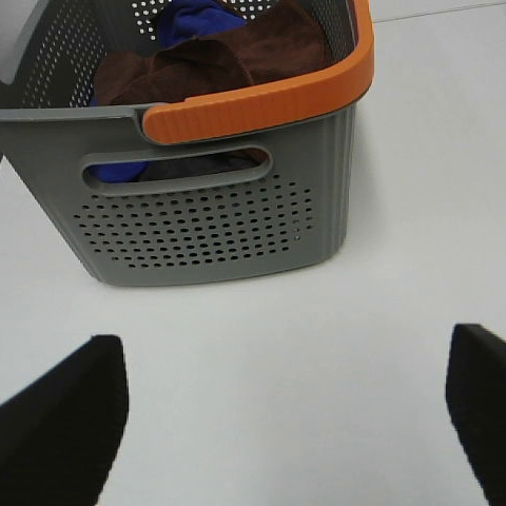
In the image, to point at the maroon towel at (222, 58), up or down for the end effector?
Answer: up
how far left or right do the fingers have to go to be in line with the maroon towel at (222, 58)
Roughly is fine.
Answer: left: 0.05 m
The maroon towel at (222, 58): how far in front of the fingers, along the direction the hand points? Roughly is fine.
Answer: 0.42 m
